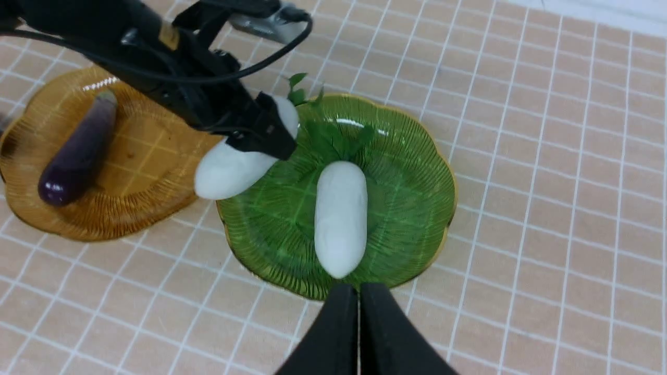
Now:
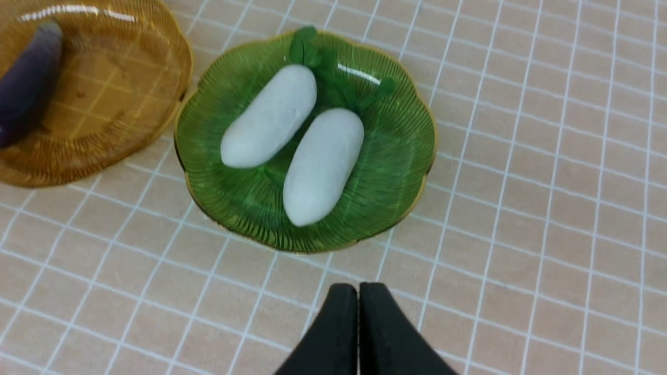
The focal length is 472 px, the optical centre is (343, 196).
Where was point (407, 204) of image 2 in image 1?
[430, 256]
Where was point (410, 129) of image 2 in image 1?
[431, 183]
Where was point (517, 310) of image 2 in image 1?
[540, 359]
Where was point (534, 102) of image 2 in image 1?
[550, 156]
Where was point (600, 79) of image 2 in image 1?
[614, 133]
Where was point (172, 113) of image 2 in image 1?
hidden
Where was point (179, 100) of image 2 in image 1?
hidden
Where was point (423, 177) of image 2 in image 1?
[445, 228]
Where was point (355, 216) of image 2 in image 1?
[380, 266]
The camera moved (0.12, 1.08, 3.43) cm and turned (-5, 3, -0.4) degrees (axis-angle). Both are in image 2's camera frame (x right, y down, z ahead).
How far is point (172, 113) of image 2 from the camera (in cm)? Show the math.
Same point in image 1: hidden, so can't triangulate
Depth by eye: about 46.7 cm
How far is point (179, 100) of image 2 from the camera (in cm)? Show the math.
Same point in image 1: hidden, so can't triangulate
Depth by eye: about 47.0 cm
